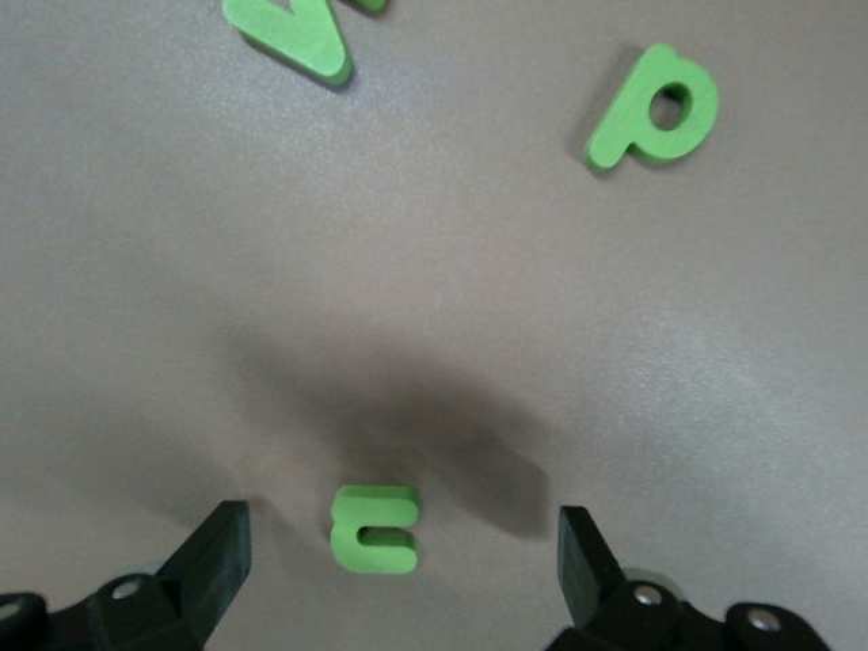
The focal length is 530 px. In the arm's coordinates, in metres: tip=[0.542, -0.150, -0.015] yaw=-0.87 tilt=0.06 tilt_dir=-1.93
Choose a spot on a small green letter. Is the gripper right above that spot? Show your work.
Small green letter: at (628, 128)
Spot straight below the gripper: (405, 530)
Error right in the image ≈ 0.060 m
Error up in the image ≈ 0.115 m
Image right, in the arm's axes = (cos(yaw), sin(yaw)) = (cos(-0.87), sin(-0.87)) = (0.645, -0.764)
Image up, in the arm's axes = (-sin(yaw), cos(yaw)) = (0.764, 0.645)
Move = error right × image right + error up × image up = 0.060 × (0.645, -0.764) + 0.115 × (0.764, 0.645) = (0.127, 0.028) m
Target = tip + move = (0.542, -0.150) + (0.127, 0.028) = (0.669, -0.122) m
Distance to move = √(0.127² + 0.028²) = 0.130 m
Lined up (within 0.02 m)? 0.130 ≥ 0.02, so no
